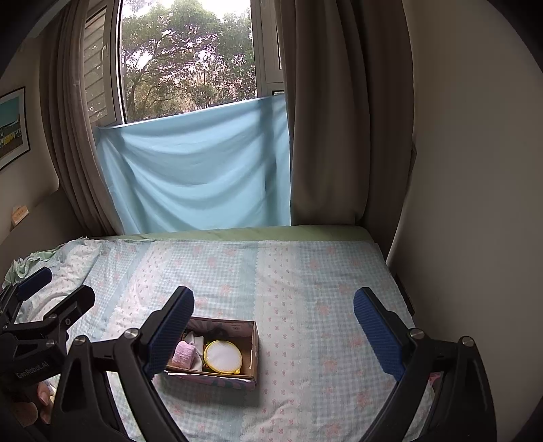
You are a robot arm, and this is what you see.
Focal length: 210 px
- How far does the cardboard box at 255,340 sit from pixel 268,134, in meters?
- I get 0.926 meters.
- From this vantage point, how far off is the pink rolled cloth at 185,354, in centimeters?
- It's about 45.4 centimeters away.
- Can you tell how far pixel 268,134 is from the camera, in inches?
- 38.8 inches, roughly.
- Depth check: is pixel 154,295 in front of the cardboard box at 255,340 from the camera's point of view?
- No
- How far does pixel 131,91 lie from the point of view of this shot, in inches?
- I'd estimate 31.8 inches.
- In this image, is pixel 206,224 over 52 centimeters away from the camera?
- Yes
